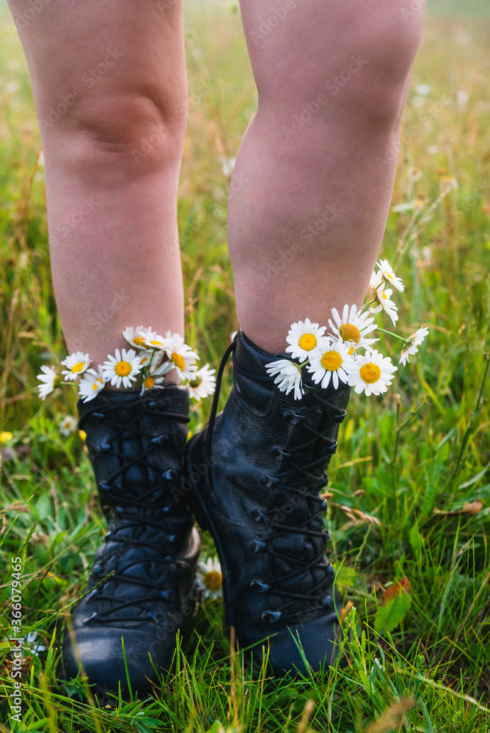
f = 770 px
Query: What's the depth of the bunch of daisies @ column 133, row 366 in this frame? Roughly is fine. Tell me briefly.
Result: About 0.67 meters.
Query: What's the depth of the white daisy @ column 371, row 373 in this frame? Roughly is fine. Tell me briefly.
Result: About 0.59 meters.
Query: What's the depth of the black leather boot @ column 271, row 510 in this frame? Roughly is fine. Tell me briefly.
Result: About 0.64 meters.
Query: Looking at the black leather boot @ column 271, row 510, how wide is it? Roughly is fine. Tell me briefly.
Result: Close to 0.11 meters.
Query: Measure longest side of the black leather boot @ column 271, row 510. Roughly is fine. Answer in a sentence.
Result: It comes to about 0.28 meters.
Query: The white daisy @ column 371, row 373 — how wide is it in reality? Roughly is fine. Tell me briefly.
Result: Approximately 0.04 meters.
